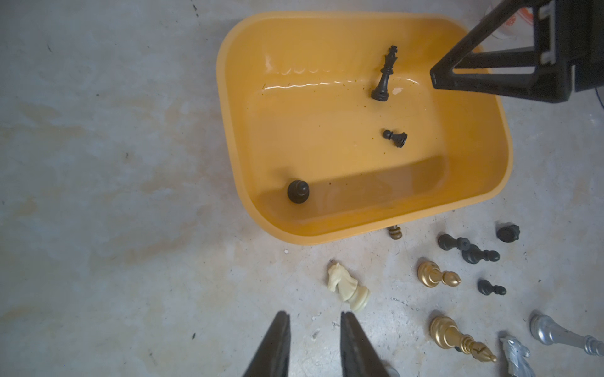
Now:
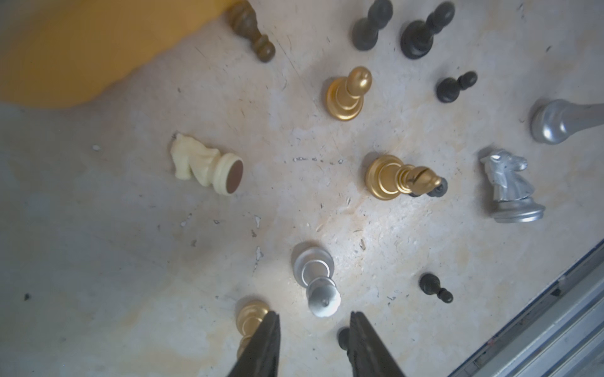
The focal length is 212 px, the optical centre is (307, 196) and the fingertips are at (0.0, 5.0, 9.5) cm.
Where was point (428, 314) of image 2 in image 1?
out of view
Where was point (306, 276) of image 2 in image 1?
out of view
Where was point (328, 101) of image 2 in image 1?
[421, 272]
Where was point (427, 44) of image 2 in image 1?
[478, 260]
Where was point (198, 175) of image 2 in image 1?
[344, 293]
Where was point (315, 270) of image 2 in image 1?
out of view
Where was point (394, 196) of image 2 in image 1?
[448, 348]
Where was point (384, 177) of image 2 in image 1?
[450, 335]
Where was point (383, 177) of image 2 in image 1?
[448, 334]
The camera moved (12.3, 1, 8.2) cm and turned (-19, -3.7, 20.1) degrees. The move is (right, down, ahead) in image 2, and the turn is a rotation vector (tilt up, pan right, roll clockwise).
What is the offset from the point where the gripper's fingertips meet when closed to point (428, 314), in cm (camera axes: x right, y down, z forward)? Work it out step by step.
Same point in image 1: out of view, so can't triangulate
Estimated depth ≈ 17.2 cm
Right of the camera ≈ 9.8 cm
Down from the camera ≈ 9.0 cm
Offset = (right, down, depth) - fingertips = (9.8, 9.0, 17.2) - (0.0, 5.0, 9.5) = (9.8, 4.0, 7.7) cm
Between the fingers? no
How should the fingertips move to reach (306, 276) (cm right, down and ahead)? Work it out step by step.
Same point in image 1: out of view, so can't triangulate
Estimated depth ≈ 13.7 cm
Right of the camera ≈ -0.1 cm
Down from the camera ≈ 4.8 cm
Offset = (right, down, depth) - fingertips = (-0.1, 4.8, 13.7) - (0.0, 5.0, 9.5) = (-0.1, -0.2, 4.2) cm
Between the fingers? no
